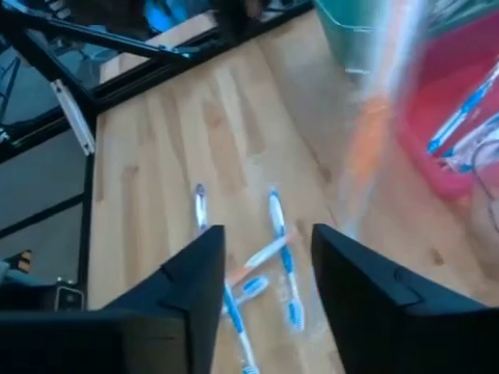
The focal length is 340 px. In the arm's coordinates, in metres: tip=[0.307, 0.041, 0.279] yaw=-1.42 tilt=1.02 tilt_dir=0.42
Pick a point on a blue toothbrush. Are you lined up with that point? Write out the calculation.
Blue toothbrush: pixel (294, 306)
Where the gripper would land if lowered vertically: (373, 359)
Offset right in the picture ≈ -0.072 m
Offset up in the picture ≈ 0.054 m
Picture right, in the arm's axes = (cos(yaw), sin(yaw)) = (cos(-1.42), sin(-1.42)) = (0.150, -0.989)
Picture up, in the arm's axes = (-sin(yaw), cos(yaw)) = (0.989, 0.150)
Move = offset right × picture right + offset up × picture up = -0.072 × (0.150, -0.989) + 0.054 × (0.989, 0.150) = (0.043, 0.079) m
New position = tip + move = (0.307, 0.041) + (0.043, 0.079) = (0.350, 0.120) m
Distance to move = √(0.043² + 0.079²) = 0.090 m
Lined up (within 0.02 m)? 0.090 ≥ 0.02, so no
